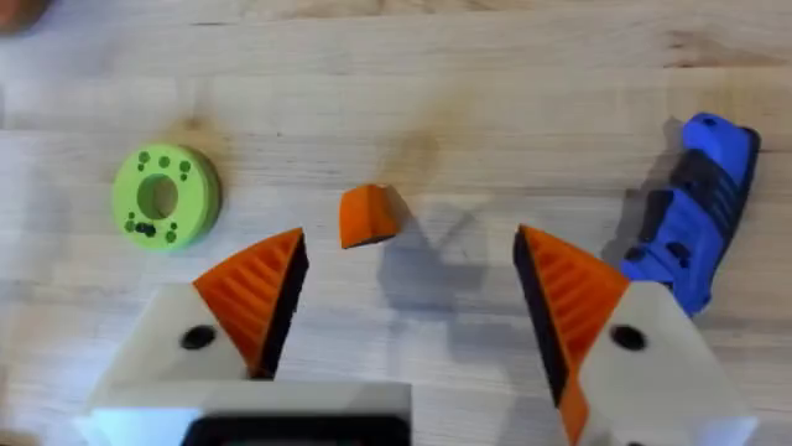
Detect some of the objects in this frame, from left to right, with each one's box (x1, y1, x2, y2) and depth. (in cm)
- green plastic ring: [113, 144, 220, 250]; 36.2 cm
- orange plastic block: [339, 185, 400, 249]; 27.4 cm
- blue utility knife: [620, 113, 761, 316]; 27.9 cm

